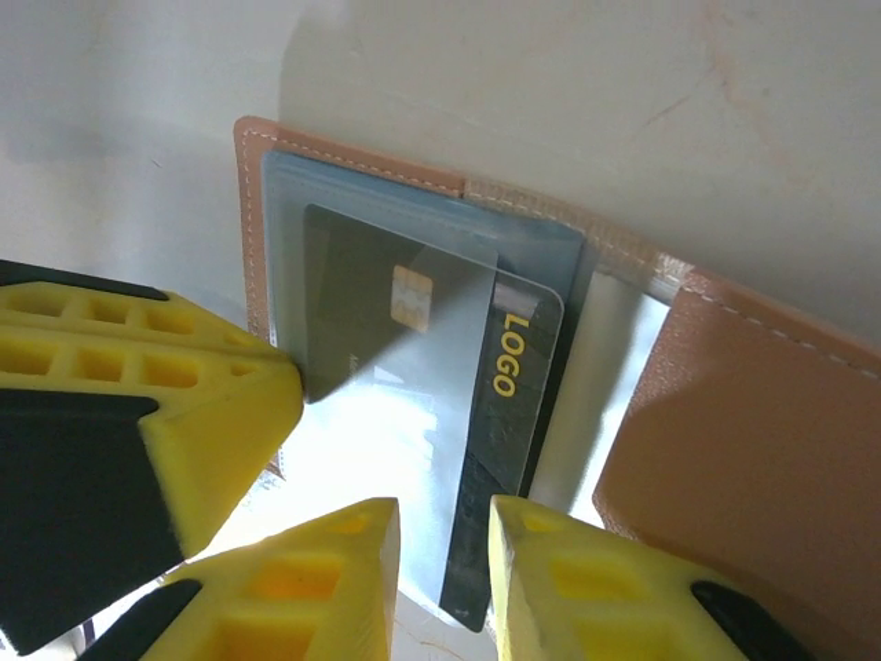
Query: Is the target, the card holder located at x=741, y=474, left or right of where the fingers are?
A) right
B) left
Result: A
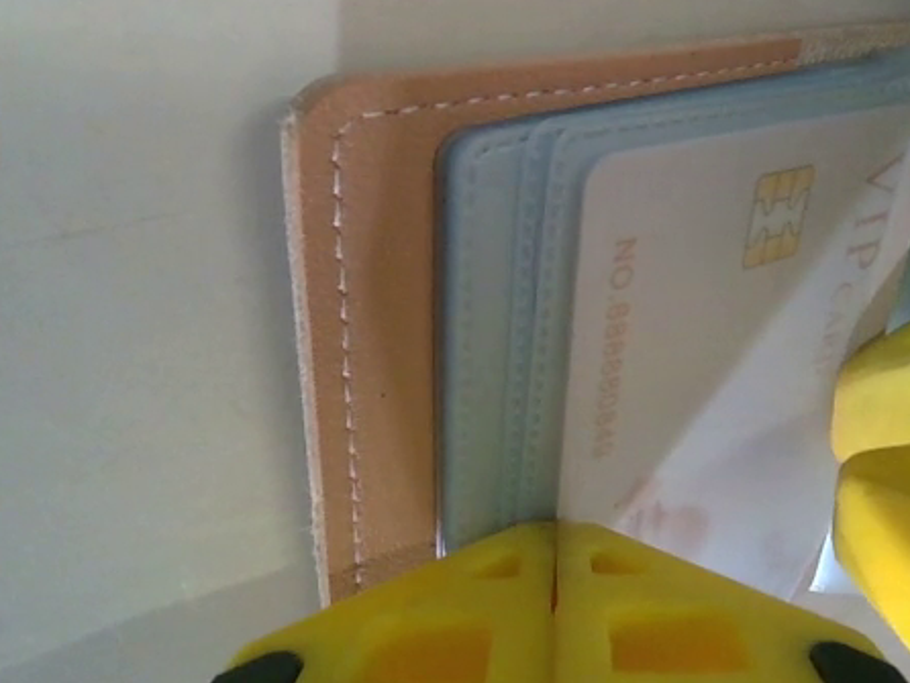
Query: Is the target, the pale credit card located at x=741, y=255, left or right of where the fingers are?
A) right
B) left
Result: A
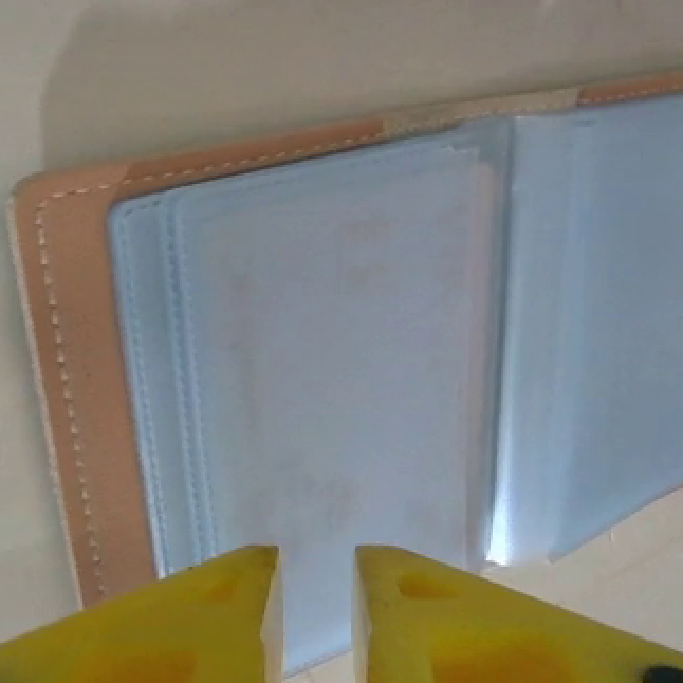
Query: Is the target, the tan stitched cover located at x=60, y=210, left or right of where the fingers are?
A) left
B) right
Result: A
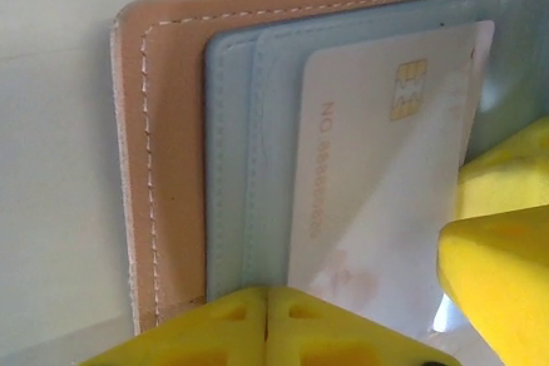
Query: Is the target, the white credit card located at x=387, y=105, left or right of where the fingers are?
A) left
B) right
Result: B
